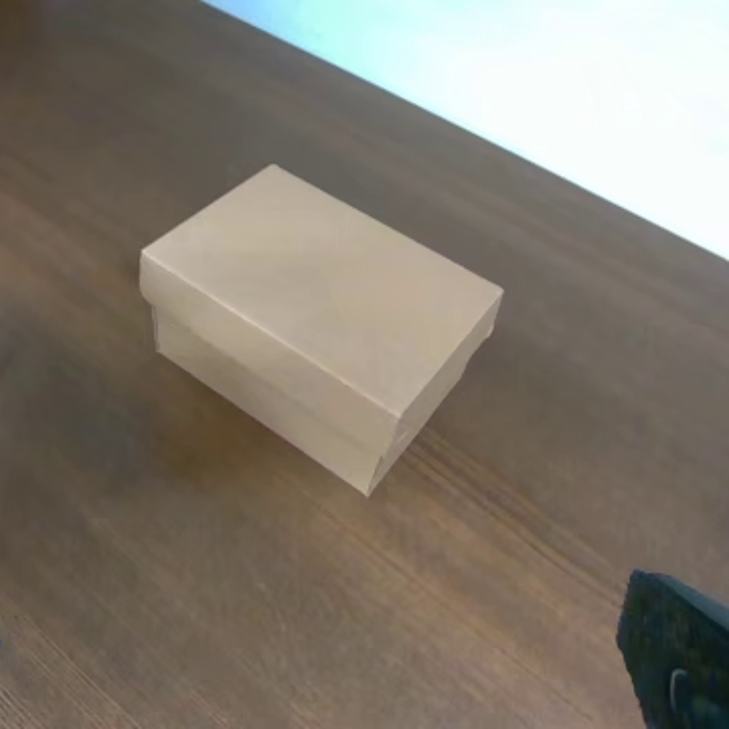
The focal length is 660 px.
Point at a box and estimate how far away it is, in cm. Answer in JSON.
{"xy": [322, 320], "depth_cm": 40.0}
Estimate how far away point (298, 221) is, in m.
0.455
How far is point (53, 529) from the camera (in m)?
0.403
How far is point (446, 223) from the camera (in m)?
0.638
